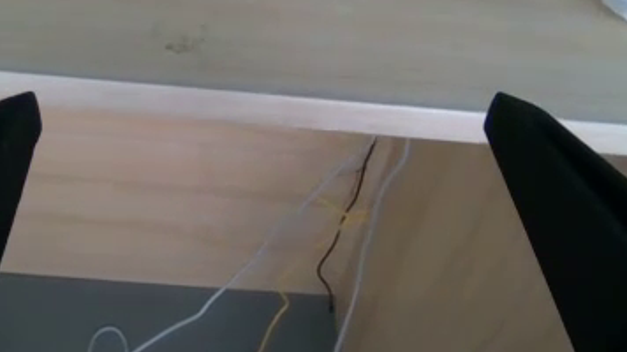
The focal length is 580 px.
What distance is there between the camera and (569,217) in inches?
4.26

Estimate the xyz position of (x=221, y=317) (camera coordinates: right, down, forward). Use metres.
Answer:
(-0.189, 0.285, 1.165)

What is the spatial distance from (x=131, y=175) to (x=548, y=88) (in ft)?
2.482

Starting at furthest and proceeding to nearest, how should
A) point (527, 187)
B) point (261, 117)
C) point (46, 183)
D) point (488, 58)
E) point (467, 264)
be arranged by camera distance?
point (46, 183) → point (467, 264) → point (488, 58) → point (261, 117) → point (527, 187)

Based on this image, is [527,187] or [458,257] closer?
[527,187]

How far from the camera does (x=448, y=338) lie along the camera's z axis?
74.5cm

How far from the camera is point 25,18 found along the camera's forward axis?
26.7 centimetres

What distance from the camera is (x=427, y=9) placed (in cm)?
34.0

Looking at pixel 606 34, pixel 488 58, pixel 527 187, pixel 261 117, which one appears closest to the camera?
pixel 527 187

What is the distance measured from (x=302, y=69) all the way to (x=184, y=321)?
973 millimetres

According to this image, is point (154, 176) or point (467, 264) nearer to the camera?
point (467, 264)

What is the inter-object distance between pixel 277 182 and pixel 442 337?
1.175 ft

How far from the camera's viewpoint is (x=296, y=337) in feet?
3.857

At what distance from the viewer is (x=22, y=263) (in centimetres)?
111.6

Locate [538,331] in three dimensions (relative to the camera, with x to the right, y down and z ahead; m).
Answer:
(0.200, 0.141, 0.573)

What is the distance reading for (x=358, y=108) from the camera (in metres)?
0.268

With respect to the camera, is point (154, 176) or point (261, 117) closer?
point (261, 117)

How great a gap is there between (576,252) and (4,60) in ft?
0.777

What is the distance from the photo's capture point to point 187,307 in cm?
116.8

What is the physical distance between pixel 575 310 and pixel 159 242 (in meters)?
1.036

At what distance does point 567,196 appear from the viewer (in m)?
0.109

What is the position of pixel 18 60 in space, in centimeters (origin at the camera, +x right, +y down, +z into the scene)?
(-13.4, -5.2, 24.3)

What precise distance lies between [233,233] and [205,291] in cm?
19.6
